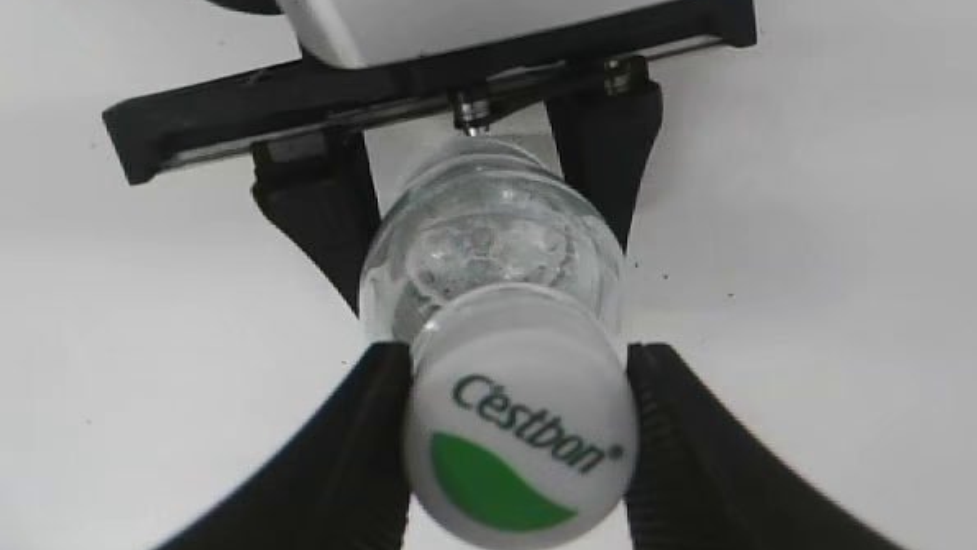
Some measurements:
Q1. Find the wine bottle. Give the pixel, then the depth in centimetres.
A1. wine bottle not visible

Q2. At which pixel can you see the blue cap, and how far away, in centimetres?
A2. not in the image

